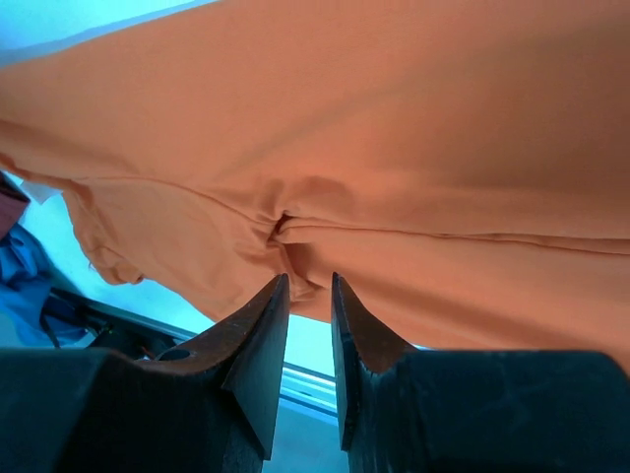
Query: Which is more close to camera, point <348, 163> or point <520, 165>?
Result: Point <520, 165>
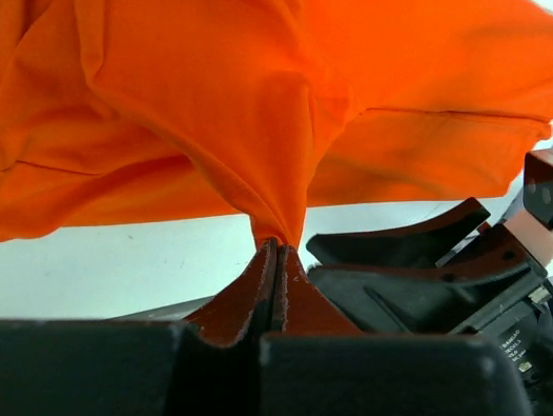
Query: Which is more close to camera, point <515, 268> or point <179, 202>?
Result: Point <515, 268>
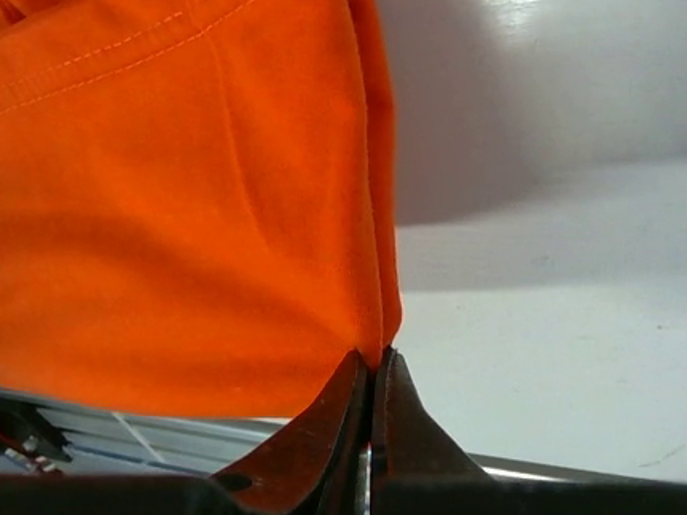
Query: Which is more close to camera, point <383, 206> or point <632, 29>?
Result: Point <632, 29>
